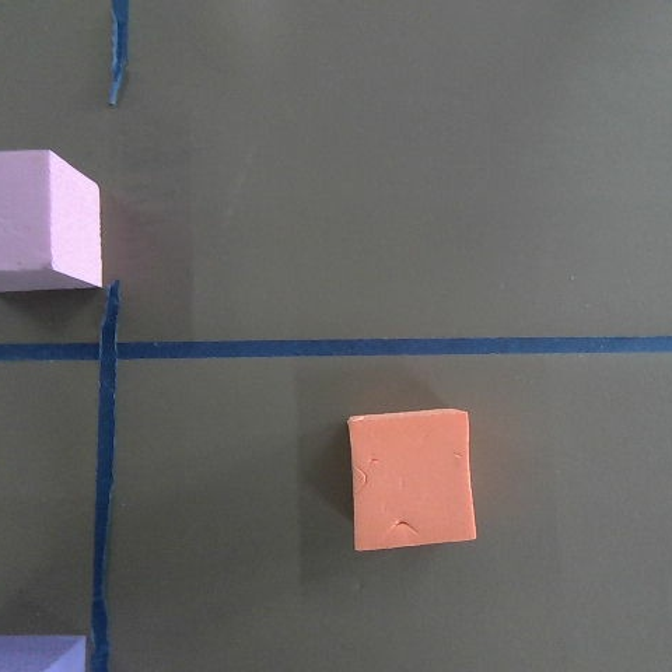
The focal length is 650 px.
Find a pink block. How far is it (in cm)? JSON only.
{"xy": [31, 210], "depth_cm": 31.3}
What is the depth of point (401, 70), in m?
0.395
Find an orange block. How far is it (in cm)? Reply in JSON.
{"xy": [413, 500], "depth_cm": 31.3}
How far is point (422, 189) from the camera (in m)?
0.390
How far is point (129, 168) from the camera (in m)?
0.378
